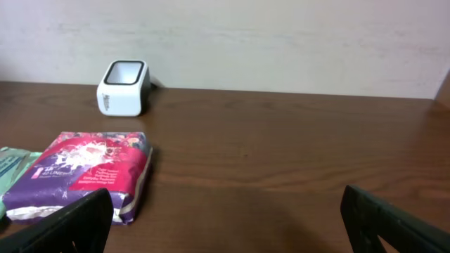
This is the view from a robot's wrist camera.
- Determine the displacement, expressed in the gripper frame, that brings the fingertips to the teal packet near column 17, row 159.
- 0.279 m to the left, 0.098 m down, 0.186 m forward
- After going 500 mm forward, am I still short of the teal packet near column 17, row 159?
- Nope
